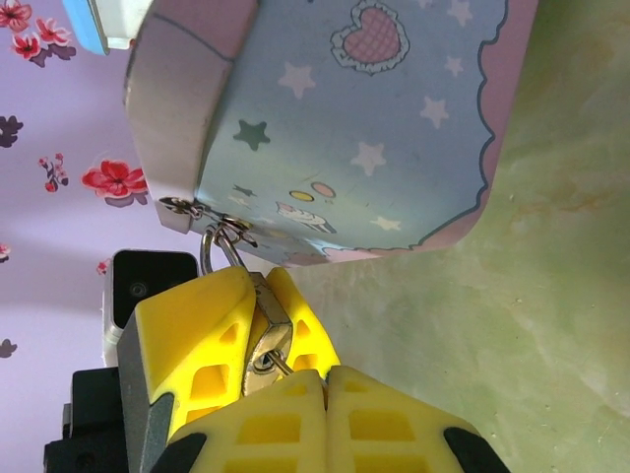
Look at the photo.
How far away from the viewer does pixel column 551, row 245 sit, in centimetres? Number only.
11.9

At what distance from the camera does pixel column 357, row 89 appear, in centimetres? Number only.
7.7

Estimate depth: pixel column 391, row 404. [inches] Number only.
2.8

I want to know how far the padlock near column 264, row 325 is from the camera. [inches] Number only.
4.2

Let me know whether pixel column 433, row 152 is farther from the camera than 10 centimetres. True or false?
False.

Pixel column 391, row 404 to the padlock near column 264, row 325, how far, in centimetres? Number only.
4.6

